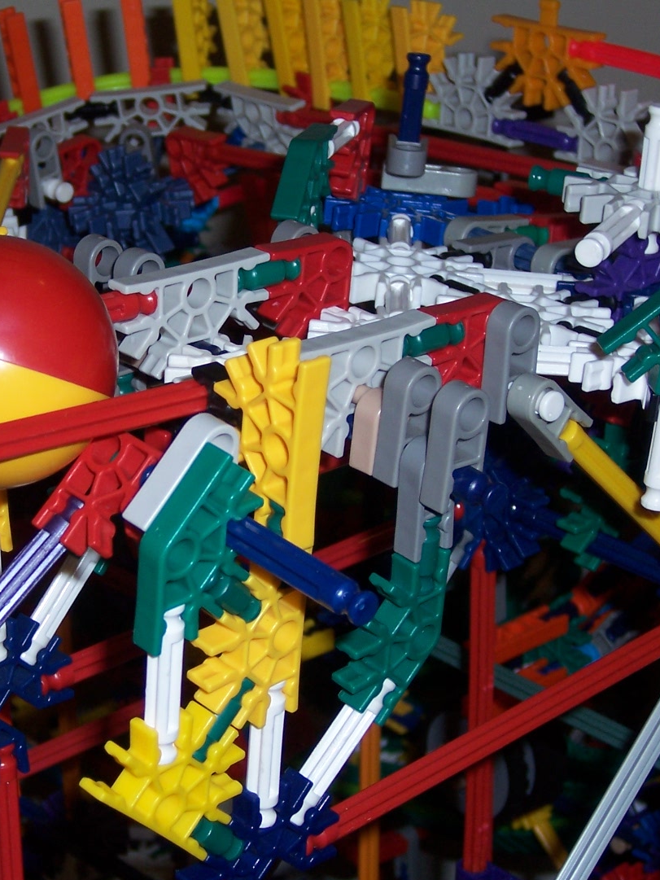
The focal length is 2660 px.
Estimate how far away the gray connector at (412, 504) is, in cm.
50.3
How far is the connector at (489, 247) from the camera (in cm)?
76.5
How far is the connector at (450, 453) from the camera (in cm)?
51.1
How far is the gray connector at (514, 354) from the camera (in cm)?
51.7
